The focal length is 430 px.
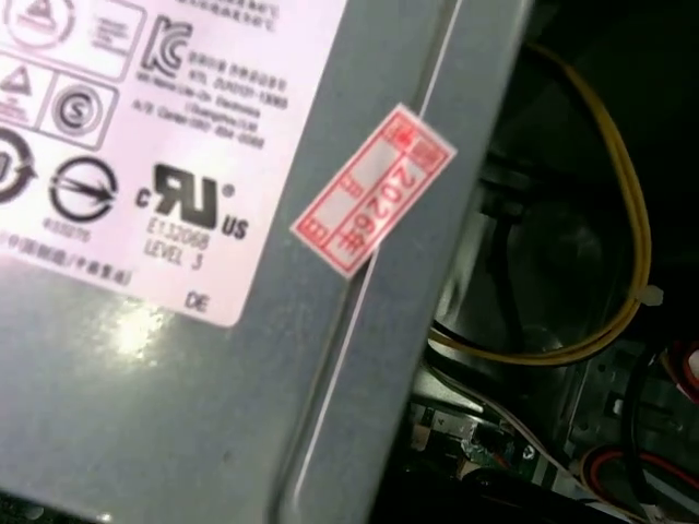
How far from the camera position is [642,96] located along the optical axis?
11.3 centimetres

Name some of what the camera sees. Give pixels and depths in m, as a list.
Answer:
- grey power supply [220, 329]: 0.038 m

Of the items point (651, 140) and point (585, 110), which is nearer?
point (585, 110)

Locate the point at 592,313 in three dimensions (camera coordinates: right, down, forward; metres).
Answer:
(0.108, 0.021, 0.191)

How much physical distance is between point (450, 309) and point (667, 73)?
114 millimetres

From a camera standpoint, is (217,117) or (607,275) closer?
(217,117)

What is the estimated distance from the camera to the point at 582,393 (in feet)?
0.61

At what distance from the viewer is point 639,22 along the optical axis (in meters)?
0.09

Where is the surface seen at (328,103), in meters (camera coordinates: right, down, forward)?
(-0.002, -0.015, 0.039)

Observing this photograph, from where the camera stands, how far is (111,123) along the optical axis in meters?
0.04

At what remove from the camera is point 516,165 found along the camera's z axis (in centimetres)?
18.9

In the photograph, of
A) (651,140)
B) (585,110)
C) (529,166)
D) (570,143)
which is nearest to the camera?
(585,110)

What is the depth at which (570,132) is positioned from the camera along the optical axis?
0.15 m

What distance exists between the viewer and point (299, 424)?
1.47 inches

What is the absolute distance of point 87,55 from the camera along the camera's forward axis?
38 millimetres

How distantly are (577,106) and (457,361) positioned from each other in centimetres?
11.5

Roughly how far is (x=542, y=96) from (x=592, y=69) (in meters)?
0.02

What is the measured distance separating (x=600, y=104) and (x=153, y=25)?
0.10 meters
